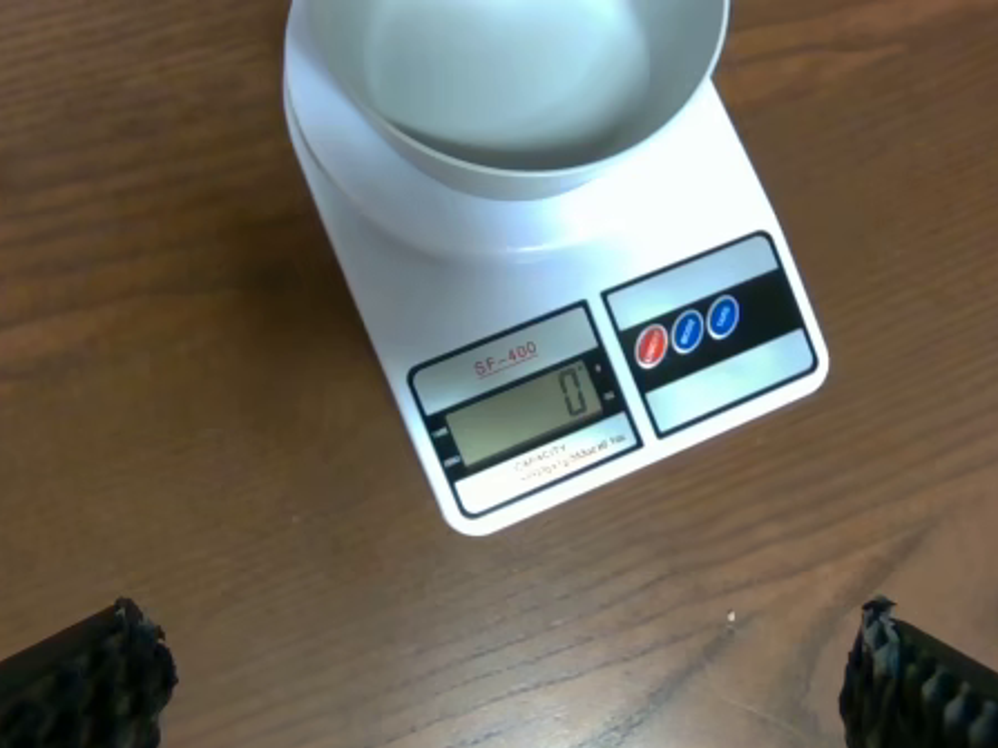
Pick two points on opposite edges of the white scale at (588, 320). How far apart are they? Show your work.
Actual span ≈ 14.9 cm
Opposite edges: (351, 285), (734, 130)
Span in the image = √((734 − 351)² + (285 − 130)²) = 413 px
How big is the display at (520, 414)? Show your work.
Actual span ≈ 5.0 cm
Opposite edges: (457, 440), (591, 387)
Span in the image = √((591 − 457)² + (440 − 387)²) = 144 px
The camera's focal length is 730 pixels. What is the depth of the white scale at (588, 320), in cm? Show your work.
Distance from the camera = focal length × actual span ÷ span in the image = 730 × 14.9 ÷ 413 = 26.3 cm
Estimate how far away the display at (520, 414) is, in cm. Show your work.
Distance from the camera = focal length × actual span ÷ span in the image = 730 × 5.0 ÷ 144 = 25.3 cm
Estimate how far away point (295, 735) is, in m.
0.244
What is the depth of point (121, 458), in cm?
25.1
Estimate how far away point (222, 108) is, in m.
0.273
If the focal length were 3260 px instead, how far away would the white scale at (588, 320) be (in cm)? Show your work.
Distance from the camera = focal length × actual span ÷ span in the image = 3260 × 14.9 ÷ 413 = 117.6 cm
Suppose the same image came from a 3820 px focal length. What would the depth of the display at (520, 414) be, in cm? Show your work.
Distance from the camera = focal length × actual span ÷ span in the image = 3820 × 5.0 ÷ 144 = 132.6 cm
